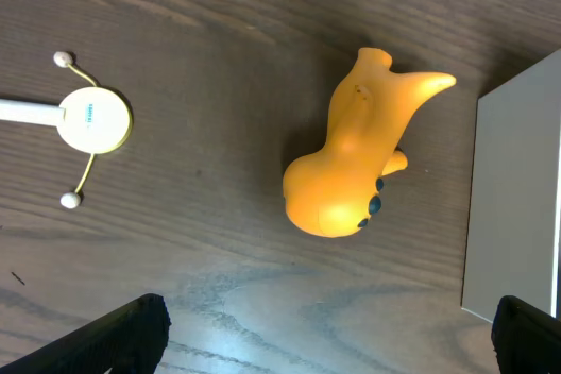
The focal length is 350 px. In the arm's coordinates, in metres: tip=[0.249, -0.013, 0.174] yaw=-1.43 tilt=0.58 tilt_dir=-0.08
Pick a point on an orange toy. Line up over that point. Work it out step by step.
Orange toy: at (334, 184)
Spot straight below the gripper: (291, 258)
Error right in the picture ≈ 0.024 m
Error up in the picture ≈ 0.052 m
Picture right, in the arm's axes = (cos(yaw), sin(yaw)) = (cos(-1.43), sin(-1.43)) = (0.140, -0.990)
Picture up, in the arm's axes = (-sin(yaw), cos(yaw)) = (0.990, 0.140)
Move = error right × picture right + error up × picture up = 0.024 × (0.140, -0.990) + 0.052 × (0.990, 0.140) = (0.055, -0.016) m
Target = tip + move = (0.249, -0.013) + (0.055, -0.016) = (0.304, -0.029) m
Distance to move = √(0.055² + (-0.016)²) = 0.057 m
Already lined up (within 0.02 m)? 0.057 ≥ 0.02, so no
